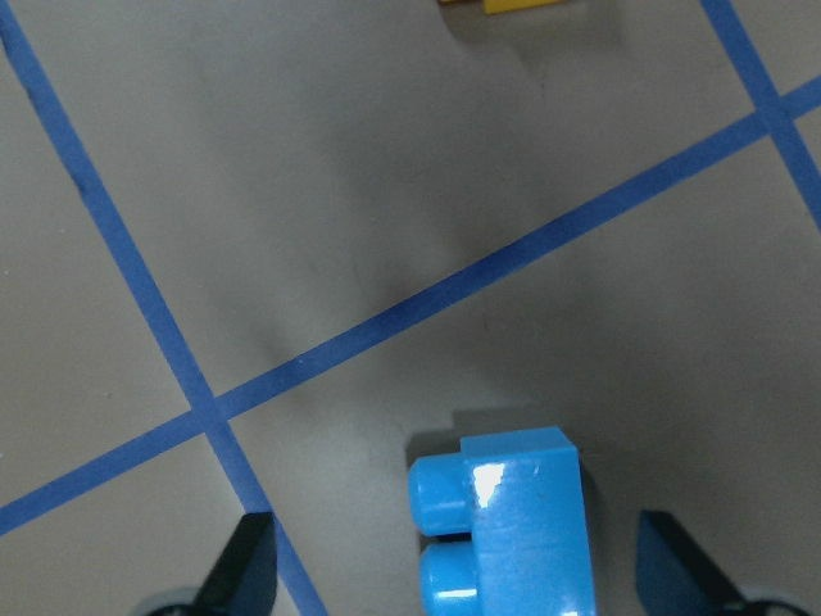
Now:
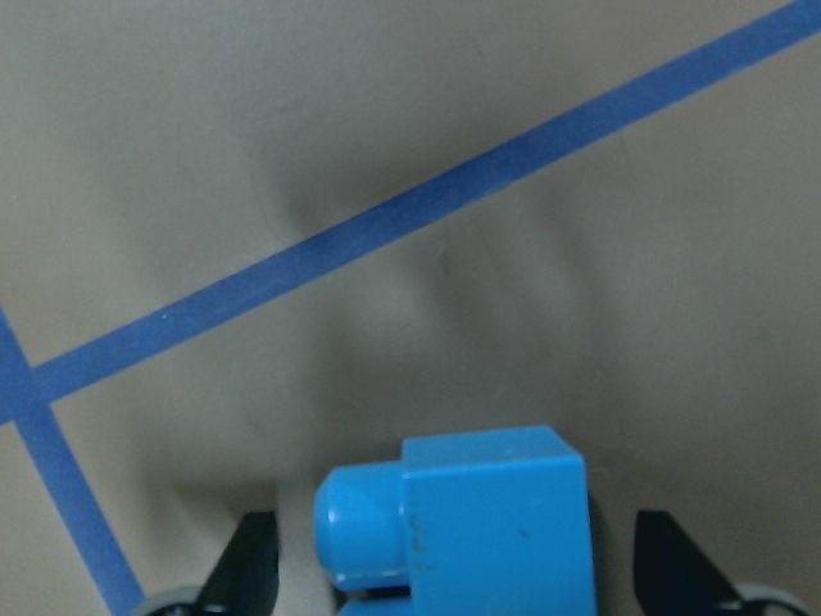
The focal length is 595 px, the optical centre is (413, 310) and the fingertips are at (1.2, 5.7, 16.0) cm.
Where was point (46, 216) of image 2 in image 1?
[222, 297]
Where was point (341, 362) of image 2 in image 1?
[416, 388]
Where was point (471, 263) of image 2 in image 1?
[501, 319]
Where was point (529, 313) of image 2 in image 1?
[541, 352]
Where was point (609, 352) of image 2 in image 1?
[597, 376]
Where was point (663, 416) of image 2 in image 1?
[636, 418]
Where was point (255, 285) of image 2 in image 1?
[359, 338]
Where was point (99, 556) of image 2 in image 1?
[262, 520]
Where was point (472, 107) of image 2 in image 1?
[499, 215]
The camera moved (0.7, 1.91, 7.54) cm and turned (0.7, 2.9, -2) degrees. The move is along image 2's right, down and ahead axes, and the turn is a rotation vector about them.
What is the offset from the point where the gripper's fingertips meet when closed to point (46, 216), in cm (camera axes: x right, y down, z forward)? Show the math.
In image 1: (222, 297)
Lens distortion: small
Corrected for the turn = (222, 297) rotated by (-0.7, -2.9, 2) degrees = (189, 297)
Shift in x = 189 - 46 = 143 px
Pixels from centre = 189 - 413 = -224 px
Depth = (focal length * move right - pixels from centre * move ahead) / shift = (595 * 0.7 - (-224) * 7.54) / 143 = (416.5 - (-1688.96)) / 143 = 2105.46 / 143 = 14.7 cm
Right of the camera = (x - centre x) * depth / focal length = (46 - 413) * 14.7 / 595 = -9.1 cm
Down from the camera = (y - centre y) * depth / focal length = (216 - 310) * 14.7 / 595 = -2.3 cm
Offset = (right, down, depth) - fingertips = (-9.1, -2.3, 14.7) - (1.2, 5.7, 16.0) = (-10.3, -8.0, -1.3) cm
Would the fingertips close on that exact spot? no
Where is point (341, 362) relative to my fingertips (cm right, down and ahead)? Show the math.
In image 1: (416, 388)
Lens distortion: small
Corrected for the turn = (416, 388) rotated by (-0.7, -2.9, 2) degrees = (383, 395)
Shift in x = 383 - 341 = 42 px
Pixels from centre = 383 - 413 = -30 px
Depth = (focal length * move right - pixels from centre * move ahead) / shift = (595 * 0.7 - (-30) * 7.54) / 42 = (416.5 - (-226.2)) / 42 = 642.7 / 42 = 15.3 cm
Right of the camera = (x - centre x) * depth / focal length = (341 - 413) * 15.3 / 595 = -1.9 cm
Down from the camera = (y - centre y) * depth / focal length = (362 - 310) * 15.3 / 595 = 1.3 cm
Offset = (right, down, depth) - fingertips = (-1.9, 1.3, 15.3) - (1.2, 5.7, 16.0) = (-3.1, -4.4, -0.7) cm
Would the fingertips close on that exact spot? no
